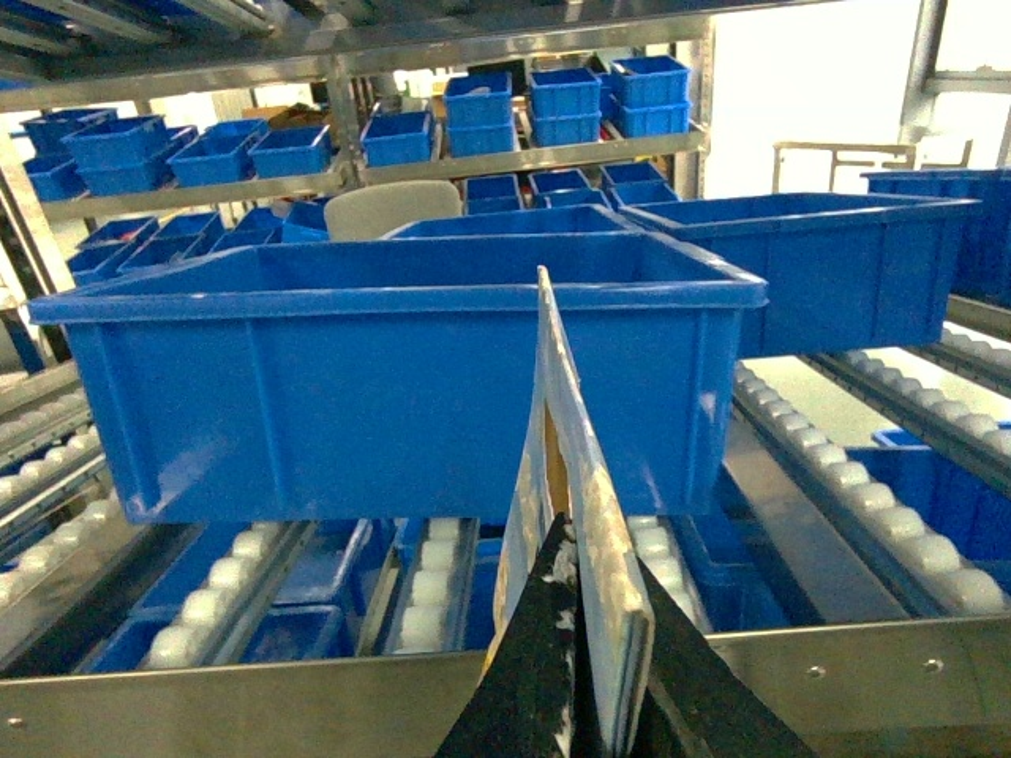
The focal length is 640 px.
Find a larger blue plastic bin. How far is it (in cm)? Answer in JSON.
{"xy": [345, 335], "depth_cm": 42.1}
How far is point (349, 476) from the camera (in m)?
0.461
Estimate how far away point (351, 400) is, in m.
0.439
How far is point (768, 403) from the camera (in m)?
0.662
